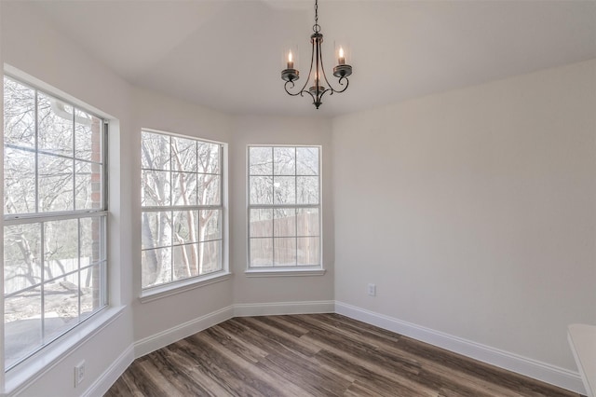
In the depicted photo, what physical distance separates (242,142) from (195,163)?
60cm

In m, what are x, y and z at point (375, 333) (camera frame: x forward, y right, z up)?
(2.77, 0.80, -1.39)

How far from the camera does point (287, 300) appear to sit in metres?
3.22

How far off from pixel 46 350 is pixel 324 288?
8.11 ft

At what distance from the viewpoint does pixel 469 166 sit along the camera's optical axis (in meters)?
2.37

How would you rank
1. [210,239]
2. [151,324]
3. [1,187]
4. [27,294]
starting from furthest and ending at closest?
[210,239] → [151,324] → [27,294] → [1,187]

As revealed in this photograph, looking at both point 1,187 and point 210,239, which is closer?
point 1,187

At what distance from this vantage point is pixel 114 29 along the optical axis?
1.71 metres

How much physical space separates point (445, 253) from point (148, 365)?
277 centimetres

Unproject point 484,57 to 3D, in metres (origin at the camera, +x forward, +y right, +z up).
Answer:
(2.02, 1.40, 1.06)

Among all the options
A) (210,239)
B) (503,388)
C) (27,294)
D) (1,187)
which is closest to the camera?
(1,187)

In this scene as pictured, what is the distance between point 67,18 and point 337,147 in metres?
2.50

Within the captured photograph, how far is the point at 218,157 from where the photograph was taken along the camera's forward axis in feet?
10.1

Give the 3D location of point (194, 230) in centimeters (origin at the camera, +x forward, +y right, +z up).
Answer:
(286, -110, -34)

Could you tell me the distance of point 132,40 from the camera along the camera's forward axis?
184 centimetres

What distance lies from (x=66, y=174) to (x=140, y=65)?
982mm

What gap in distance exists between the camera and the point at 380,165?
291 cm

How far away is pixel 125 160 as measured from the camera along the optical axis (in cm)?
224

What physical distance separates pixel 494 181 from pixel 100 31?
308 centimetres

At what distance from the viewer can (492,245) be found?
7.43 feet

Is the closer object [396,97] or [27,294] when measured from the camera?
[27,294]

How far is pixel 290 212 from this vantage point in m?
3.28

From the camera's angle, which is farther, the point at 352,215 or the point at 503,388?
the point at 352,215
